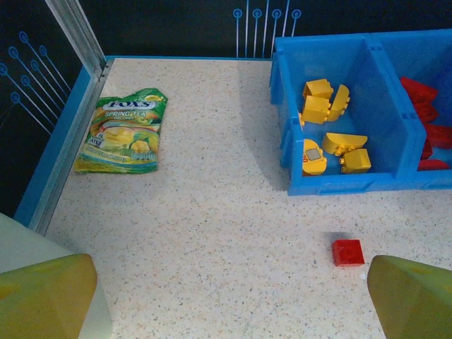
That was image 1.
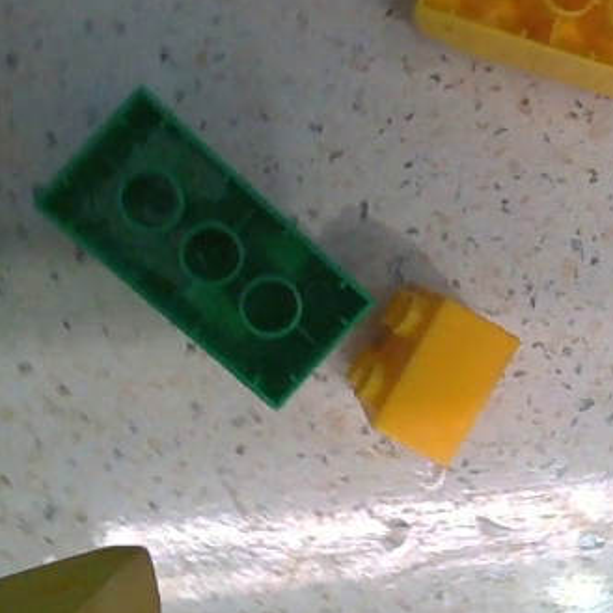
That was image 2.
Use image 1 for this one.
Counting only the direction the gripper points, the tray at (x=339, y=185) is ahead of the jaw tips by 261 mm.
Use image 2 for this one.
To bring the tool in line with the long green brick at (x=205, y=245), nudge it left.
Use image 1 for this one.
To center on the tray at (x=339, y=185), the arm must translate right.
